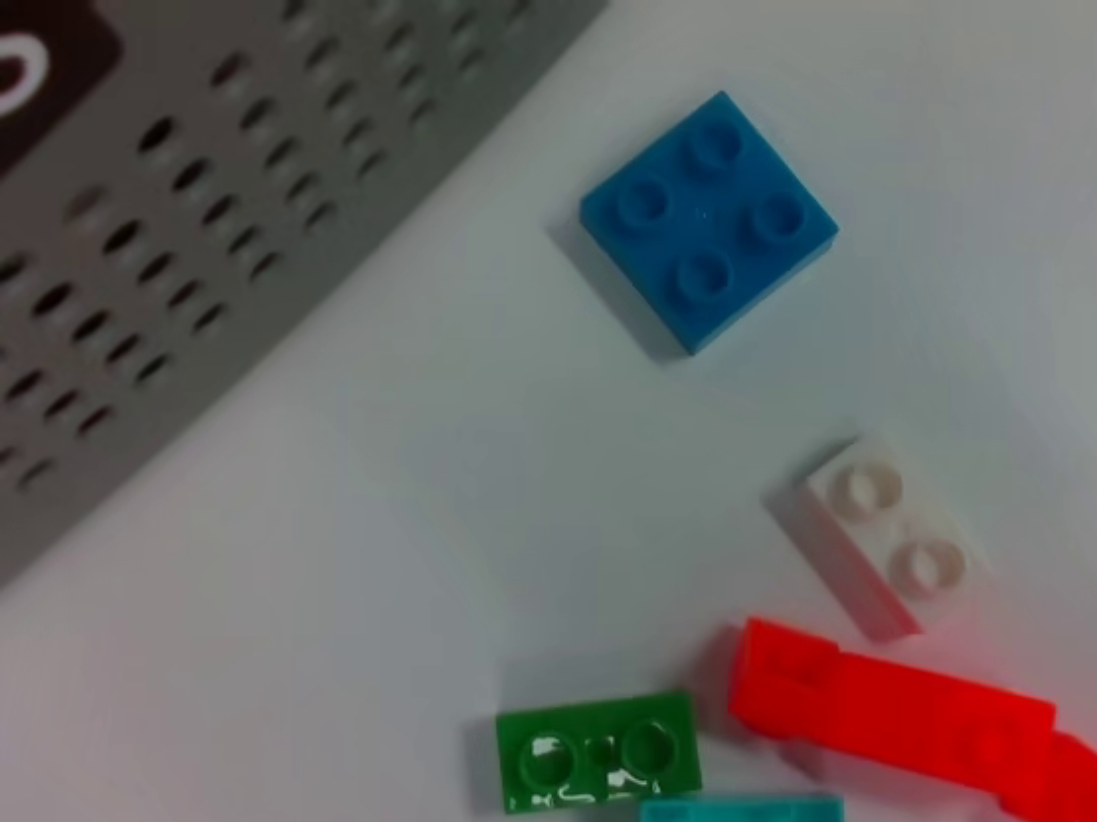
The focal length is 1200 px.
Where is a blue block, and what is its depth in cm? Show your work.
Position in the image: (710, 218)
Edges: (631, 284), (782, 159)
Apparent size = √((782 − 631)² + (284 − 159)²) = 196 px
Actual size ≈ 3.2 cm
Depth = focal length × actual size / apparent size = 1200 × 3.2 / 196 = 19.6 cm
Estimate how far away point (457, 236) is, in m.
0.206
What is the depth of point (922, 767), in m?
0.183
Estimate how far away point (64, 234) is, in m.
0.123
